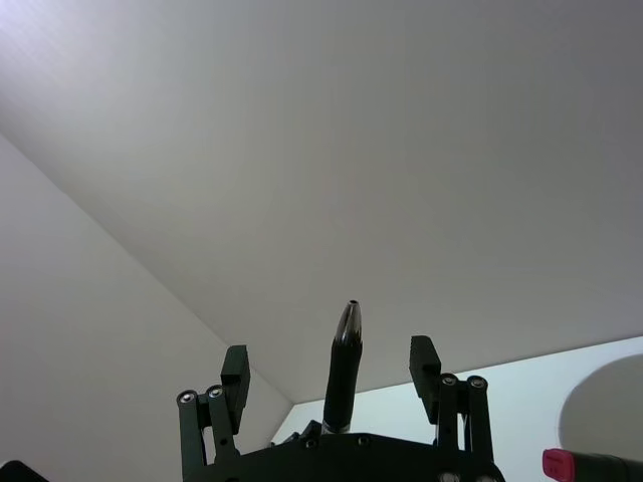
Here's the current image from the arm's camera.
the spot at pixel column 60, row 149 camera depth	65.7 centimetres
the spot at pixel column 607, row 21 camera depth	24.1 centimetres
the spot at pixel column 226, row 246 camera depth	59.5 centimetres
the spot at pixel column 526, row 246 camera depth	36.0 centimetres
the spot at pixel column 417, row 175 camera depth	37.0 centimetres
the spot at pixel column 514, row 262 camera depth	37.7 centimetres
